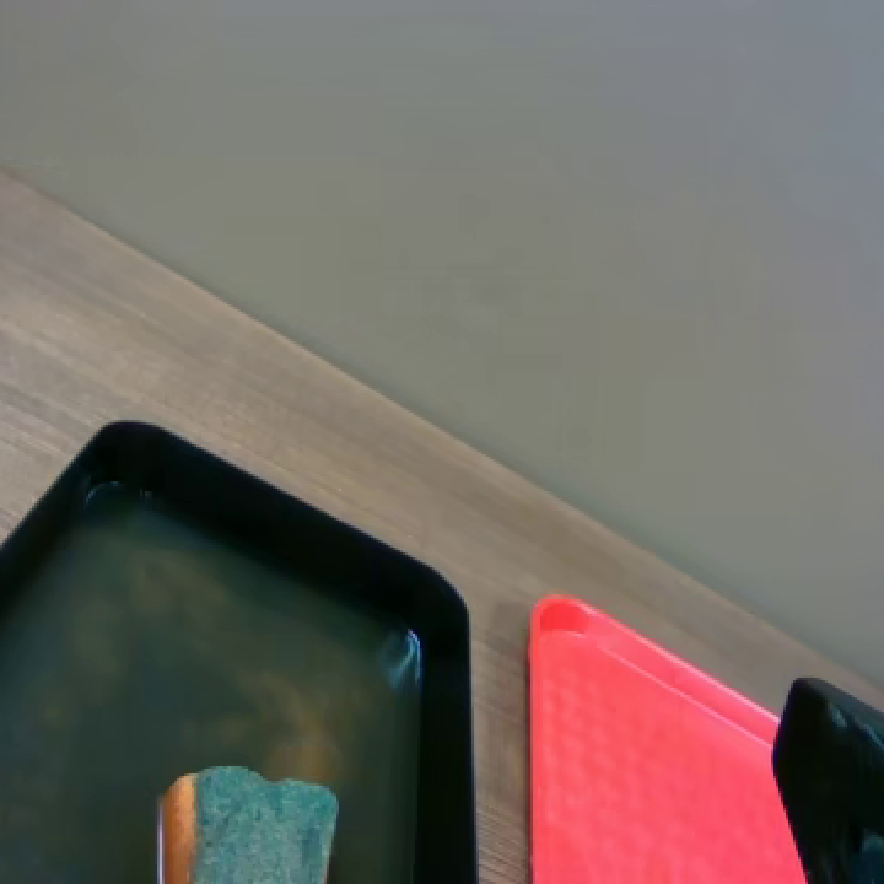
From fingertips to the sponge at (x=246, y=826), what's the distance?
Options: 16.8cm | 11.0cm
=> 16.8cm
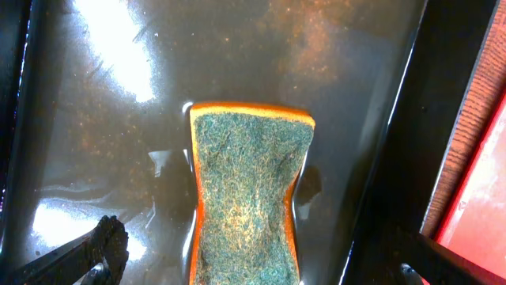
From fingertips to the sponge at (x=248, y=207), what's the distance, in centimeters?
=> 1.7cm
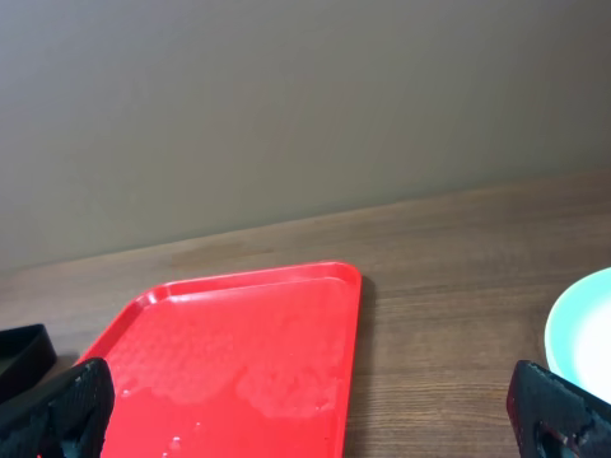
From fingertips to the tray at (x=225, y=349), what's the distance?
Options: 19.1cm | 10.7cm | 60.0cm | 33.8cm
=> 33.8cm
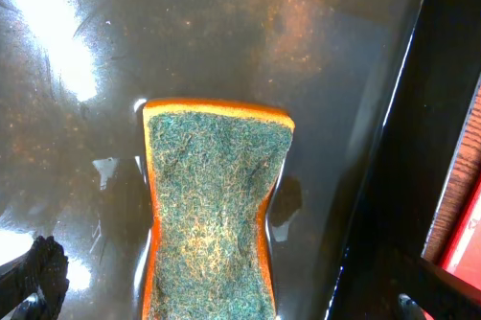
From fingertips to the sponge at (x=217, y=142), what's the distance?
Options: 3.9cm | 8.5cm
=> 3.9cm
